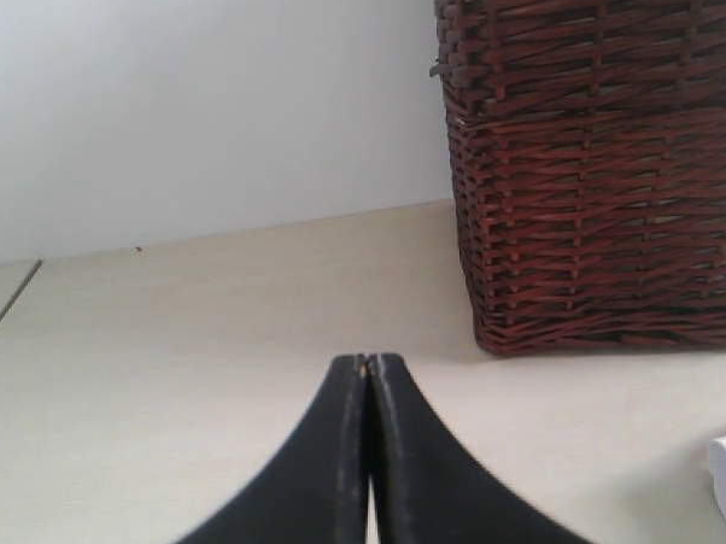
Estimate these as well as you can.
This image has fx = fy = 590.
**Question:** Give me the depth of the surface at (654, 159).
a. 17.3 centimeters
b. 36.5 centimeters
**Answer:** b

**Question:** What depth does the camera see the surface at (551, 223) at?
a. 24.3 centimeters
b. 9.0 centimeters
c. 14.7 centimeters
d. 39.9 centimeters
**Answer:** d

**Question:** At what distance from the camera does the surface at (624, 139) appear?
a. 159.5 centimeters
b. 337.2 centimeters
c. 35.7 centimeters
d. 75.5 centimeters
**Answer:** c

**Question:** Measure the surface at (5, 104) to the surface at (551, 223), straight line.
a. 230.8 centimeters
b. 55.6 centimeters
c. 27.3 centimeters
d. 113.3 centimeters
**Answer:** b

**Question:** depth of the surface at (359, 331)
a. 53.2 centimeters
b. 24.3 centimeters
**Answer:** a

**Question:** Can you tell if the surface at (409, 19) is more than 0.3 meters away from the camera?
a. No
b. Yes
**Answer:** b

